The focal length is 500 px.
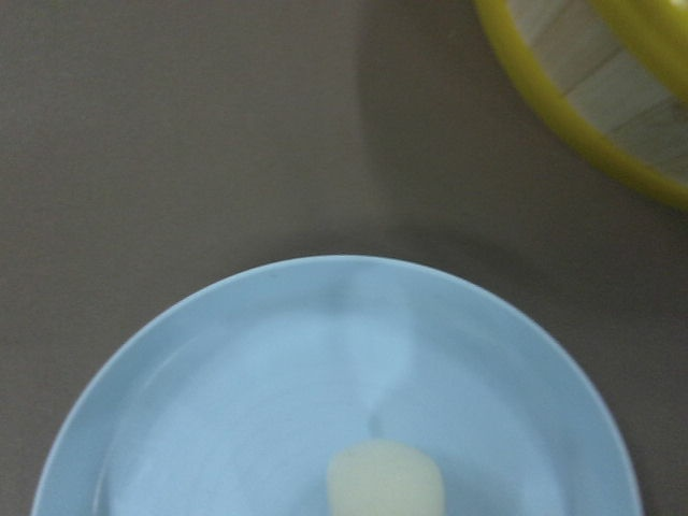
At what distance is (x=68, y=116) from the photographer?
17.4 centimetres

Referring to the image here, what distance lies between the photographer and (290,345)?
167 millimetres

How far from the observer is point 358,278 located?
0.15 meters

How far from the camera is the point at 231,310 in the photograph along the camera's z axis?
0.519ft

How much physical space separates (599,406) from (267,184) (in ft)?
0.41

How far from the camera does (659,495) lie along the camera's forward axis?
16.7cm

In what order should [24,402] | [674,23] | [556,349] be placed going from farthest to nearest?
[24,402] → [556,349] → [674,23]

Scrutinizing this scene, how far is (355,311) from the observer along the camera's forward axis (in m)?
0.17

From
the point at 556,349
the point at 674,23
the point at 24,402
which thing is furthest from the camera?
the point at 24,402

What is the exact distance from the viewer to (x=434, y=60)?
0.17 meters

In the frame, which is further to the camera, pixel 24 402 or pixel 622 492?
pixel 24 402

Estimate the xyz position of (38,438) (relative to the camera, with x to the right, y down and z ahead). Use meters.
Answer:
(-0.104, 0.060, 0.170)

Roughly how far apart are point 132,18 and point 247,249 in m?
0.09

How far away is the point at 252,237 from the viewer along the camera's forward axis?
0.17 metres

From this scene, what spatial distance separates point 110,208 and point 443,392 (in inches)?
5.11

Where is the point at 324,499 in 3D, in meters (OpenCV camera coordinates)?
(-0.007, 0.079, 0.165)

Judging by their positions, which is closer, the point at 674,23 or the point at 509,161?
the point at 674,23

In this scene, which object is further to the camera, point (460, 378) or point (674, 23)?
point (460, 378)

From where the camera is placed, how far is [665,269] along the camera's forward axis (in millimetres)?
171

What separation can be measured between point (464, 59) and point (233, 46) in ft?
0.27

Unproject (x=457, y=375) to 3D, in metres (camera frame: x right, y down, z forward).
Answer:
(0.037, 0.038, 0.165)

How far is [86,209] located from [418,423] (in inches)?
5.31

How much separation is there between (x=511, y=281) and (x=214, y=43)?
0.433 feet
